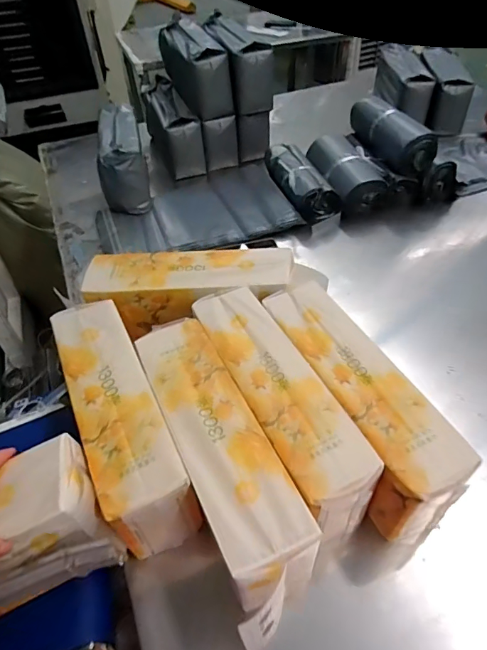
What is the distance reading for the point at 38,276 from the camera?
164.4cm

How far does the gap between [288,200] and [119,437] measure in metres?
0.661

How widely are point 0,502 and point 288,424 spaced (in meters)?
0.291

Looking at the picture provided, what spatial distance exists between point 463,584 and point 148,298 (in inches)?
20.69

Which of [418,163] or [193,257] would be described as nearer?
[193,257]

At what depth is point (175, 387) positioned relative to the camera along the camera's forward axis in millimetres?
496

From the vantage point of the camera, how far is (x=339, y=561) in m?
0.495

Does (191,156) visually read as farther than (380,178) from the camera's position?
Yes

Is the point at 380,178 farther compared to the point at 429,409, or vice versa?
the point at 380,178

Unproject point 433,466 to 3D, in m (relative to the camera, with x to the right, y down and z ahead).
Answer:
(0.185, 0.138, 0.418)

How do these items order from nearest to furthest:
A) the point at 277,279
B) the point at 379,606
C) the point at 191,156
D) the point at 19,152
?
the point at 379,606, the point at 277,279, the point at 191,156, the point at 19,152

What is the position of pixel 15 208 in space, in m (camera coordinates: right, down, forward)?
(-0.807, -0.413, 1.532)

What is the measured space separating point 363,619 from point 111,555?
273 millimetres

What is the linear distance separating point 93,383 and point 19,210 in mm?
1306

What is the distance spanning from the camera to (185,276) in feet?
2.091

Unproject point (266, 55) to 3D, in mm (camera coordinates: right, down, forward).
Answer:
(51, -597, 962)

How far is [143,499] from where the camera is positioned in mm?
409

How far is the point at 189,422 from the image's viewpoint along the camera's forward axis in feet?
1.523

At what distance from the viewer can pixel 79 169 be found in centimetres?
118.8

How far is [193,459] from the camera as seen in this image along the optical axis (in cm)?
43.3

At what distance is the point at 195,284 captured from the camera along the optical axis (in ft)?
2.037

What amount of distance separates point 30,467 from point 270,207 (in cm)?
70.3

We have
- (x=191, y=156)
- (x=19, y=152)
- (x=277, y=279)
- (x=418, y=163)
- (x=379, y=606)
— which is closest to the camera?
(x=379, y=606)
